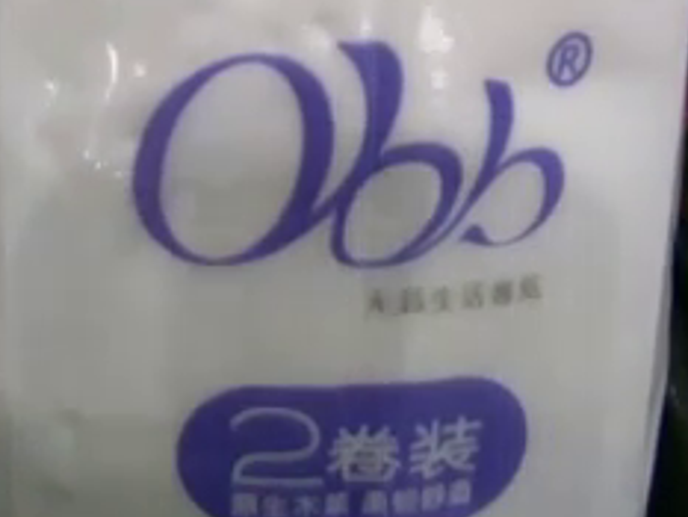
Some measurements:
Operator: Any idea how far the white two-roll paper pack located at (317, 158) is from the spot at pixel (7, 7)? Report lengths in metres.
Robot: I'd say 0.025 m.
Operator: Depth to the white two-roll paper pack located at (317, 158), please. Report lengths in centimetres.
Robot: 7.2 cm.
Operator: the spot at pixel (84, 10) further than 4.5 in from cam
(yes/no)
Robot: no
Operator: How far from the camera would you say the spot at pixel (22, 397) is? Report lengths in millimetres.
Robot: It's roughly 76 mm from the lens.
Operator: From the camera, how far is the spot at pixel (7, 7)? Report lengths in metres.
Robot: I'd estimate 0.068 m.
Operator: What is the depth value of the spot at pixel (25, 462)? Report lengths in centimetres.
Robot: The depth is 7.7 cm.
